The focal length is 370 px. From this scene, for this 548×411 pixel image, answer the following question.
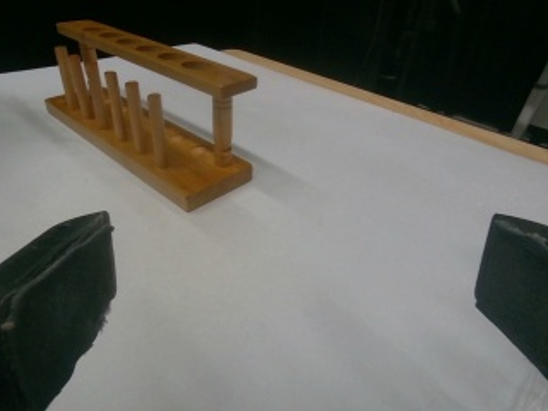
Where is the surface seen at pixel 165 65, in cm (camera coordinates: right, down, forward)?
(-8.0, -10.3, 26.9)

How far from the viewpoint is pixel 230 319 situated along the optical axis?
0.196 m

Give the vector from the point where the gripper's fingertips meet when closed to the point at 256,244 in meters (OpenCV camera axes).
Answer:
(-0.015, 0.017, 0.133)

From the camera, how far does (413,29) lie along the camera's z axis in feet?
5.204

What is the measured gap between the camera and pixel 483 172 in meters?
0.353

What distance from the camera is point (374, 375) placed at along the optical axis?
0.581ft

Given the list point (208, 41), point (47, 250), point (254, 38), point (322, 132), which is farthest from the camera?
point (254, 38)

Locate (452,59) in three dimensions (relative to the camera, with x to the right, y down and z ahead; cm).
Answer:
(93.2, -76.5, 197.9)

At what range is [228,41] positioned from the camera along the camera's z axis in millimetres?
1627

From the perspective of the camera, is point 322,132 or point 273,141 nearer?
point 273,141

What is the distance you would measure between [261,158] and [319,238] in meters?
0.117

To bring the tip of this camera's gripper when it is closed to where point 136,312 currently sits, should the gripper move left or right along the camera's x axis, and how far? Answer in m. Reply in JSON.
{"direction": "left", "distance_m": 0.077}

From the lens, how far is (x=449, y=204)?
304 millimetres

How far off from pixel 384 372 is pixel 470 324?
0.206ft

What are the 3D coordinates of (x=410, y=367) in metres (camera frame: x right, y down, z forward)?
(0.066, 0.078, 0.182)

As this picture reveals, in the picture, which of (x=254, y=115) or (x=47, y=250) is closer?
(x=47, y=250)

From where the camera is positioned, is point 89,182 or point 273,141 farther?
point 273,141

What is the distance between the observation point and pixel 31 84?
445 mm

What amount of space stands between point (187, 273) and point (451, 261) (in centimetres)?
17.0

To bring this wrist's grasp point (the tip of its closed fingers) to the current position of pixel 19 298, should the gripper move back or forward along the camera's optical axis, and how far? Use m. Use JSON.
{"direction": "back", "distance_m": 0.058}

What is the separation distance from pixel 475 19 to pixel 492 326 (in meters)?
2.086

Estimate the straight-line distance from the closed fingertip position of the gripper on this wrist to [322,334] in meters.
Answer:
0.102

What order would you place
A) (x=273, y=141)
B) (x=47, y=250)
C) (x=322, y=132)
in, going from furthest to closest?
(x=322, y=132) → (x=273, y=141) → (x=47, y=250)

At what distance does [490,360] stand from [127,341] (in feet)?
0.593

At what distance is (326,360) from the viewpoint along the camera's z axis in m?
0.181

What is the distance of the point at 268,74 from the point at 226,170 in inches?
11.87

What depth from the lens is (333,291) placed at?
218mm
